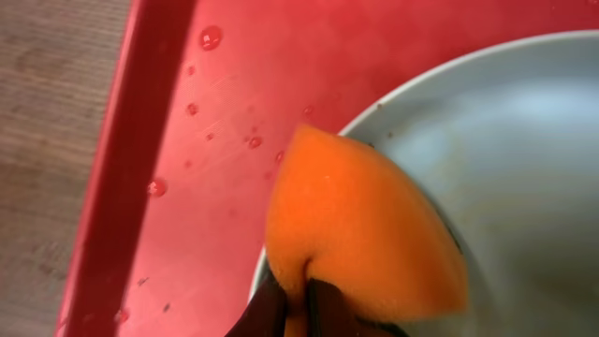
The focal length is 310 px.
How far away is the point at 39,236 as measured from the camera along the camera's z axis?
0.414ft

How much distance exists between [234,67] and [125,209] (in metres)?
0.068

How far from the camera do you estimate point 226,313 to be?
0.116m

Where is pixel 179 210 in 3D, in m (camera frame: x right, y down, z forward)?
(-0.047, 0.016, 0.117)

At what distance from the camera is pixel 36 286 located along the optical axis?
127 millimetres

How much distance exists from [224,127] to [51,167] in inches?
3.05

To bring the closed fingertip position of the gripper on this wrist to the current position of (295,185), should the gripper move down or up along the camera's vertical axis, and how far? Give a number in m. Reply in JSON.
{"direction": "up", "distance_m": 0.029}

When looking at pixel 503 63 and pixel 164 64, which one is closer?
pixel 503 63

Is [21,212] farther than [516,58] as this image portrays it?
Yes

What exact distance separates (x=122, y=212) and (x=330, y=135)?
0.276 ft

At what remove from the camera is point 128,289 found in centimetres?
12.0

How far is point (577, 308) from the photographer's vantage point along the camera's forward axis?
10.0cm

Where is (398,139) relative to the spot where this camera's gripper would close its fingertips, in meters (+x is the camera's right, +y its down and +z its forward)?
(0.033, -0.043, 0.005)

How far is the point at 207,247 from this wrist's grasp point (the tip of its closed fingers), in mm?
41

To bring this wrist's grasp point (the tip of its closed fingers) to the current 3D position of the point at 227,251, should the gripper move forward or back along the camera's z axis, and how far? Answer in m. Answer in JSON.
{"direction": "forward", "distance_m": 0.020}

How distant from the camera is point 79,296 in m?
0.109

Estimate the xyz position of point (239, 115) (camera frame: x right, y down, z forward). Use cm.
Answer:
(-2.3, -2.0, 11.4)

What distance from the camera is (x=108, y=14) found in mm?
122

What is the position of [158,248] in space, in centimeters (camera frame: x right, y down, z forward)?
(-5.5, 3.1, 11.8)

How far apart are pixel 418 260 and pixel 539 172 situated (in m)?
0.051

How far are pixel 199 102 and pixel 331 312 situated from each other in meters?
0.089

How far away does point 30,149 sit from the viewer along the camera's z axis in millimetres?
126

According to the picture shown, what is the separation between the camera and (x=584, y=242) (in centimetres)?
9.8

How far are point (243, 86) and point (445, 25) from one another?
0.075 meters
